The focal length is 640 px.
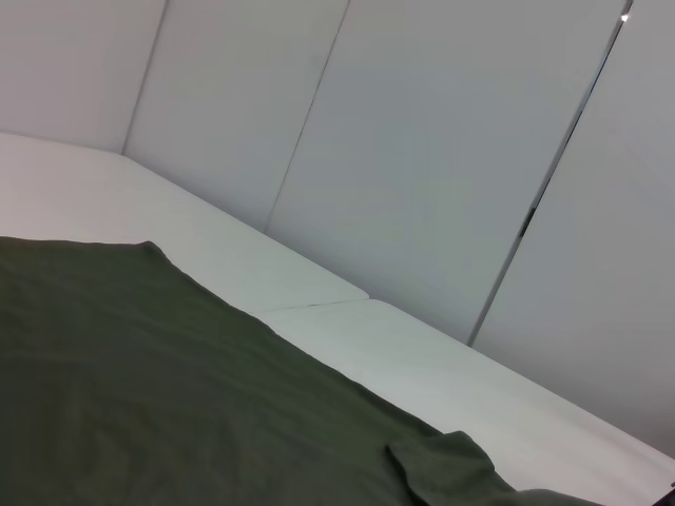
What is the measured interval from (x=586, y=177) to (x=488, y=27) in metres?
0.24

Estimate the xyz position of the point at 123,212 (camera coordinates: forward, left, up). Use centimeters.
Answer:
(83.6, 26.8, 5.9)

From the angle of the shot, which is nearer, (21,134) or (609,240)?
(609,240)

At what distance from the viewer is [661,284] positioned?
79.7cm

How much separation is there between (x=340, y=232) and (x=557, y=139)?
1.129 ft

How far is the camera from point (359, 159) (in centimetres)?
98.6

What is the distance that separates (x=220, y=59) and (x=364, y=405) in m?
0.74

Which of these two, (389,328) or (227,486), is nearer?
(227,486)

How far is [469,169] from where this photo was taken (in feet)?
2.96

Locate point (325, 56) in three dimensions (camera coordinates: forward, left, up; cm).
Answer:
(100.6, 0.9, 31.4)

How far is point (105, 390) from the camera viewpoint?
42.3 centimetres

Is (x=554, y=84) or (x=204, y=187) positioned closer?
(x=554, y=84)

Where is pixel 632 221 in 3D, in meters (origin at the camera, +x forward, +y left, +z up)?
(0.809, -0.376, 0.044)

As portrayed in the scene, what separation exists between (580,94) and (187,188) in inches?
25.90

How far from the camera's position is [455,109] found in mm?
909

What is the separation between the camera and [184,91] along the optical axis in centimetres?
112.9

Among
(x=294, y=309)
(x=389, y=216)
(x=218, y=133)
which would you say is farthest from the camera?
(x=218, y=133)

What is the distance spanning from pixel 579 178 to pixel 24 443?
717 mm

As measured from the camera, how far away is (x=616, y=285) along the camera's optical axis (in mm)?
821

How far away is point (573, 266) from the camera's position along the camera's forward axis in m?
0.84

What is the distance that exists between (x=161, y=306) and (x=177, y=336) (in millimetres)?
58

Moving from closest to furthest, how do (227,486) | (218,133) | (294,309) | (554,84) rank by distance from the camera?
(227,486) → (294,309) → (554,84) → (218,133)

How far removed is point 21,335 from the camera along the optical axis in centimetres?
44.8
